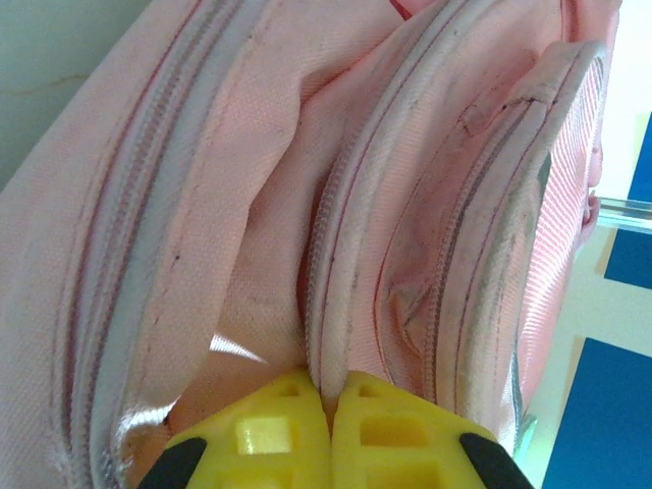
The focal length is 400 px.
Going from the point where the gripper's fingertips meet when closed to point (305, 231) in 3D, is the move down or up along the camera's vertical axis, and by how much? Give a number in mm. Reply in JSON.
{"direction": "up", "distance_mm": 38}

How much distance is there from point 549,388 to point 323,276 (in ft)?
2.48

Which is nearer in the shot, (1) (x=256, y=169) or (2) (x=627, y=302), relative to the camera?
(1) (x=256, y=169)

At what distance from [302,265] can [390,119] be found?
3.6 cm

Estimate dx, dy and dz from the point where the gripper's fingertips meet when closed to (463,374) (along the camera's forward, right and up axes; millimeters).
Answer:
(-5, 29, 6)

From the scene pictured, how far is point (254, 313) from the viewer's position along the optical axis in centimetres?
8.7

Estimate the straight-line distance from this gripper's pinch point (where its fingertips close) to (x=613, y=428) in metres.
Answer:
0.75

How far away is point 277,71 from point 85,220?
4.7 centimetres

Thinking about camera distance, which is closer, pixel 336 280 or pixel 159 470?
pixel 159 470

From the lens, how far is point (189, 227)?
2.91 inches

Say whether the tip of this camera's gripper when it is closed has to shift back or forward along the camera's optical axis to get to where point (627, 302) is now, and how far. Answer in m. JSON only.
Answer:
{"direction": "forward", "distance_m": 0.583}

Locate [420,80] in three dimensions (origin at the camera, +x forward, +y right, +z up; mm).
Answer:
(86, 20, 35)

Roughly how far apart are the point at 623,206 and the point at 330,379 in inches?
32.49

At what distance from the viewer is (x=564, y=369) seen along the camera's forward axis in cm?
68.6

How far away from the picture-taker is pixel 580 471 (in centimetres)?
63.2

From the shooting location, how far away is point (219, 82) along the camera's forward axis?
0.07 m

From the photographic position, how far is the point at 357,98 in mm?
90

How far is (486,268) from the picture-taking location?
0.09 metres

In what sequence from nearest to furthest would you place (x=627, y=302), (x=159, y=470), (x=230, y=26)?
(x=159, y=470) → (x=230, y=26) → (x=627, y=302)

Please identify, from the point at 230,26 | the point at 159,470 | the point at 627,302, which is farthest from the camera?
the point at 627,302

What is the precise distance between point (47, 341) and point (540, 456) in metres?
0.79

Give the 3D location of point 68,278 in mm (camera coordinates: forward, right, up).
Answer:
(74, -48, -6)

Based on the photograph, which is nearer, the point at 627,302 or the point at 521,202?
the point at 521,202

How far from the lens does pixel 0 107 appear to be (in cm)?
9.9

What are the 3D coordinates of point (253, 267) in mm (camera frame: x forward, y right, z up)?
(87, -16, -5)

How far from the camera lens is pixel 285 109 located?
0.266ft
